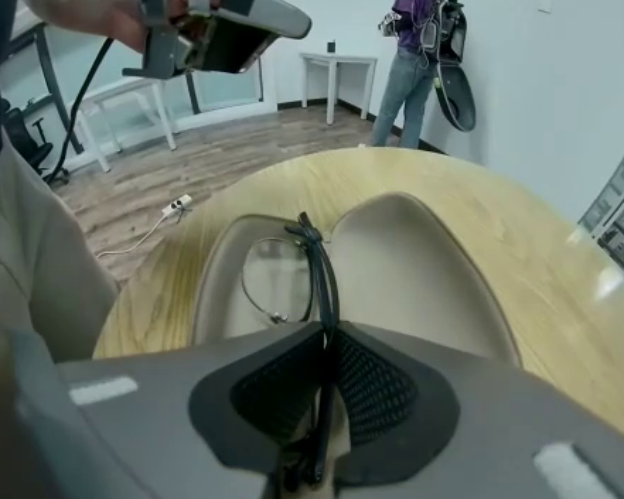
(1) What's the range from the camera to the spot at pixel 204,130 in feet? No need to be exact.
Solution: 7 feet
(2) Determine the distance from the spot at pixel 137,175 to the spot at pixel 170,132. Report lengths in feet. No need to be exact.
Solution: 2 feet
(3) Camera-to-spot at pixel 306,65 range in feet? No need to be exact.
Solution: 7 feet
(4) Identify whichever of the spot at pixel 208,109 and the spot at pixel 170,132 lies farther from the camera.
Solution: the spot at pixel 208,109
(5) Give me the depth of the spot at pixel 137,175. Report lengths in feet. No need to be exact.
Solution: 6 feet
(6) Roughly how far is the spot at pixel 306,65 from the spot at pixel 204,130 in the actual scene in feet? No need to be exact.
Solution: 5 feet
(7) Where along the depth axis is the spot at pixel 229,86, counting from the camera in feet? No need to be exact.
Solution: 7 feet
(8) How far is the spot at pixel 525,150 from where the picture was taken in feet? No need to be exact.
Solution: 3 feet
